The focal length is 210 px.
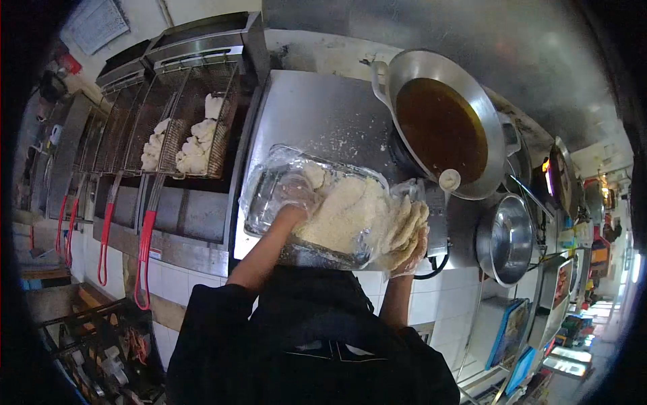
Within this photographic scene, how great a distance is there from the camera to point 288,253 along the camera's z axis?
0.58 metres

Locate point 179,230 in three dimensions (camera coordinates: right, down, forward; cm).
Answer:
(-50.1, 9.4, 55.8)

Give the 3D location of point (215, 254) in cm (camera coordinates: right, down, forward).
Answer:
(-32.9, 15.2, 52.3)

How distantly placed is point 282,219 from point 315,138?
30.3 centimetres

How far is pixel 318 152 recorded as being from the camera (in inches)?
24.76

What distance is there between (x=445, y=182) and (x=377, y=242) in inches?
7.84

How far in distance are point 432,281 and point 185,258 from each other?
63.68 inches

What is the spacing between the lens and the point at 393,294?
1.483ft

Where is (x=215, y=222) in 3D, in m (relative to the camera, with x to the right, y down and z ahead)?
(-0.370, 0.067, 0.597)

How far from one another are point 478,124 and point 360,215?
49.3cm

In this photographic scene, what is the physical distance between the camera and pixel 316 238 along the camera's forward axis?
22.41 inches

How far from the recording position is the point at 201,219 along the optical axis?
591 millimetres

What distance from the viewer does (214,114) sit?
1.726 feet

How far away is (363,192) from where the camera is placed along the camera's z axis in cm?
60.9

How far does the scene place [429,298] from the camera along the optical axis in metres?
1.41

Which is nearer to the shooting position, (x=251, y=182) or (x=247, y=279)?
(x=247, y=279)

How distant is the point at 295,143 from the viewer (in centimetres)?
63.7

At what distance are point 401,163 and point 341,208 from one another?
0.26 metres

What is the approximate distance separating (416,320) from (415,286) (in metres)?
0.30
